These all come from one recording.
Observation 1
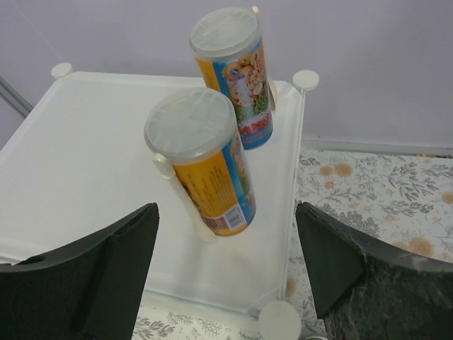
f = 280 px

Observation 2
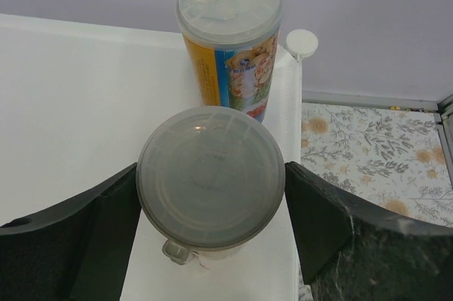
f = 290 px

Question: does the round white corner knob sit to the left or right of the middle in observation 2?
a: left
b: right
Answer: b

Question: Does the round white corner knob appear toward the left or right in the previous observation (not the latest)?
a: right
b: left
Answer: a

